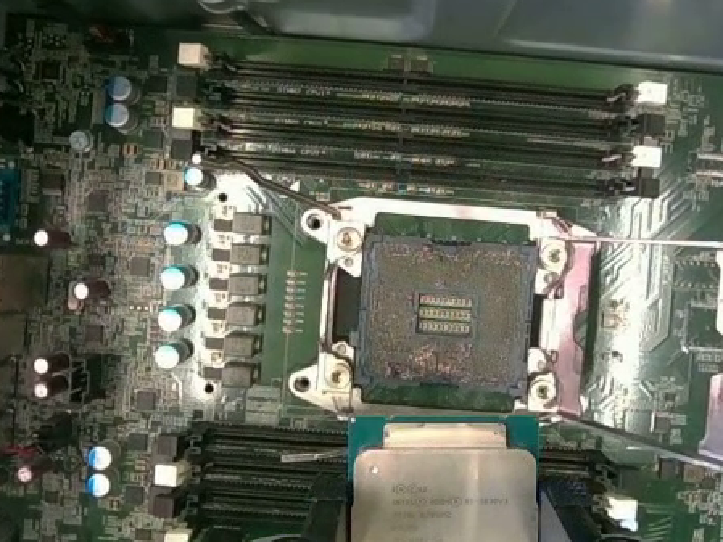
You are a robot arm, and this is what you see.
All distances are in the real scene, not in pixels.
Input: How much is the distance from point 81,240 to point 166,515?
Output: 9.7cm
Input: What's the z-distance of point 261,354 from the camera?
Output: 22.6cm
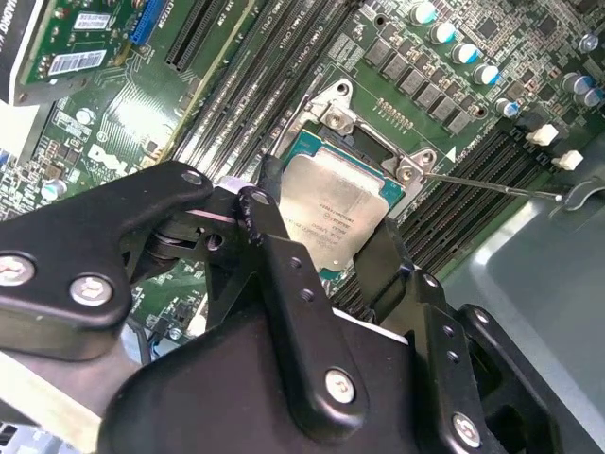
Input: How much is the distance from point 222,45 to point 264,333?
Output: 14.3cm
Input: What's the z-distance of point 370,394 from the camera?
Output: 7.1cm
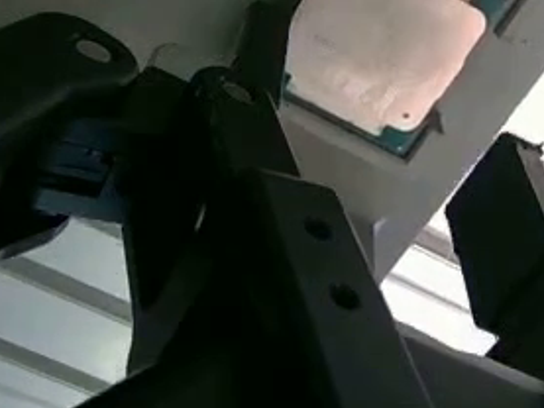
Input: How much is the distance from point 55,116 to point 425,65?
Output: 11.6cm
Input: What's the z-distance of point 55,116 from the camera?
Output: 9.9cm
